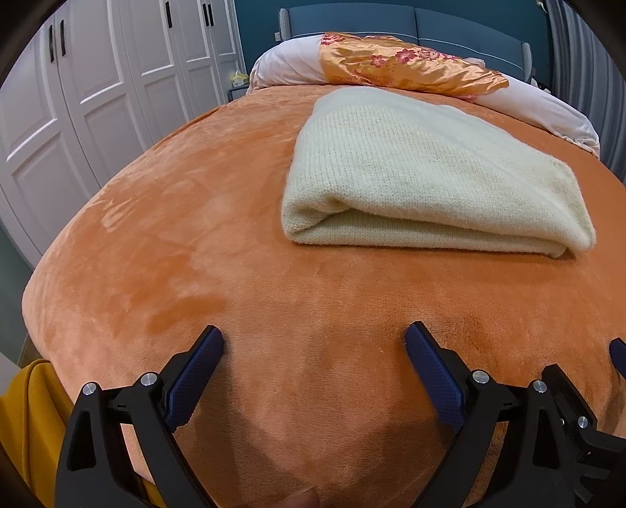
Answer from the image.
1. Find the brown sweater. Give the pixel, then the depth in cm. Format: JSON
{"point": null, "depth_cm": null}
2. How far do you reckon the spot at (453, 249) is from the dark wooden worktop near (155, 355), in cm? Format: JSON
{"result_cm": null}
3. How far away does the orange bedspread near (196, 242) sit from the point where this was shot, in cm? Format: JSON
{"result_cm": 16.1}
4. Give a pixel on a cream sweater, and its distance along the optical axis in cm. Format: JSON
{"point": [430, 176], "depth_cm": 11.5}
